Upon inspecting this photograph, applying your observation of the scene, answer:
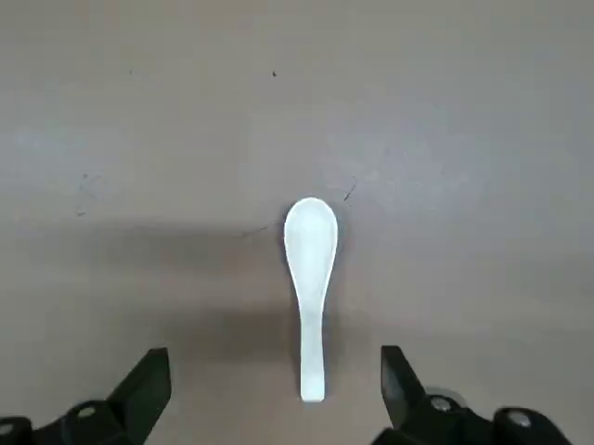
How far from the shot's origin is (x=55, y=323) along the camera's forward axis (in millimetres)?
260

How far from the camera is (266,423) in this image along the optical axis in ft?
0.859

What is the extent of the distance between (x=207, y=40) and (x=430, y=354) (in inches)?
10.72

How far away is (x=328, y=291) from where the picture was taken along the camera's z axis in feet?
0.839

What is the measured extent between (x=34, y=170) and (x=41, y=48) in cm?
8.5

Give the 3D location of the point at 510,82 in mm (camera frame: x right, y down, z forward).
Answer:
(147, -98, 246)

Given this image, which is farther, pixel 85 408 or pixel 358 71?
pixel 358 71

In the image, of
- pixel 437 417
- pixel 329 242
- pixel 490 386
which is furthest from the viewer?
pixel 490 386

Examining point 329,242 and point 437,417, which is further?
point 329,242

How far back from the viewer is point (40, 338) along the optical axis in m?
0.261

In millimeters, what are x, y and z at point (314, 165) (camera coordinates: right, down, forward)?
(11, -41, 251)

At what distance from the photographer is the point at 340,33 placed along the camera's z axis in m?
0.246

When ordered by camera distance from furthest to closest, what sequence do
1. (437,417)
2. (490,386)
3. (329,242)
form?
(490,386)
(329,242)
(437,417)

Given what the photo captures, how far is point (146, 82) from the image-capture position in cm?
25.0

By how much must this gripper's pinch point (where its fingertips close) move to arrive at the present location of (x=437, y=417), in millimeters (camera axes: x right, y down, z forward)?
(44, -6, -66)

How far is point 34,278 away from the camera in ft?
0.850

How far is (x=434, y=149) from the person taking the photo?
0.817 ft

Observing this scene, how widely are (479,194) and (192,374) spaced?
24.2 cm

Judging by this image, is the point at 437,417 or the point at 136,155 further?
the point at 136,155

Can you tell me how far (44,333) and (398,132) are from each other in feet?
0.964

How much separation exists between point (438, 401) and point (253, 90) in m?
0.219

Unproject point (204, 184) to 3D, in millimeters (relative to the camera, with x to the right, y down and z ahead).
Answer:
(-66, -28, 253)

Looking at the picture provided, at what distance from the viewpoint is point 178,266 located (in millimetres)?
257

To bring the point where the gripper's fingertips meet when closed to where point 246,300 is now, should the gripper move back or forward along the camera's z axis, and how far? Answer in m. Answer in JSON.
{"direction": "forward", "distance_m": 0.102}

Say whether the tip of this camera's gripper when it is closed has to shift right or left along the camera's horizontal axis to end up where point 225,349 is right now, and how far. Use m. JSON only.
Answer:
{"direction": "left", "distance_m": 0.044}

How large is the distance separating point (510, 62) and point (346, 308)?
8.07 inches

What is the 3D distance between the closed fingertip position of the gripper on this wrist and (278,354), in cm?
11.1
